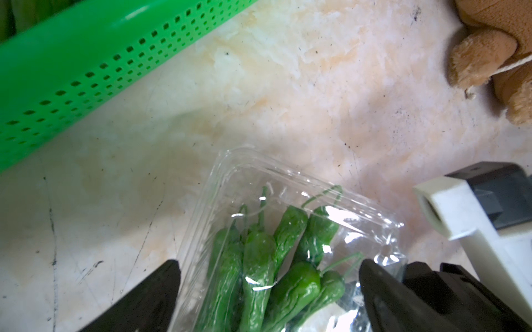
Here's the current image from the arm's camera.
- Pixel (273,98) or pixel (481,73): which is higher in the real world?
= pixel (481,73)
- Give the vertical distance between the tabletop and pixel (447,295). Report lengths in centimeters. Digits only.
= 6.9
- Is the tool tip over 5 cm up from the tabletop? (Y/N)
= Y
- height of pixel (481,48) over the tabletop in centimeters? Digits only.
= 3.1
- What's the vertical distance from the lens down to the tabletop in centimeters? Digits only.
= 16.7
